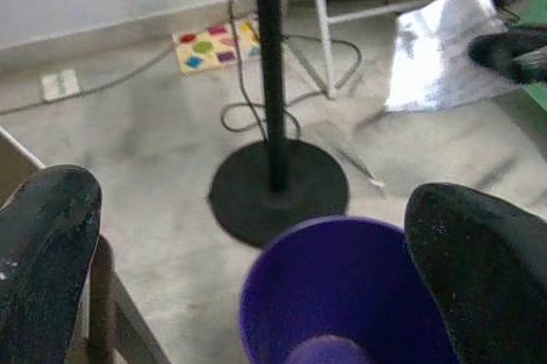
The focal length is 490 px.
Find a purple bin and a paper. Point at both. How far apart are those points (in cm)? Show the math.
Purple bin: at (345, 340), depth ≈ 82.3 cm
Paper: at (433, 75), depth ≈ 33.9 cm
Gap in the image plane ≈ 35.9 cm
Depth gap = 82.3 - 33.9 = 48.4 cm
Total distance = √(gap in the image plane² + depth gap²) = √(35.9² + 48.4²) = 60.3 cm
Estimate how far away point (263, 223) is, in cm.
98.1
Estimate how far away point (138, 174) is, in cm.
110.5
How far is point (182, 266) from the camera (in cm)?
95.2
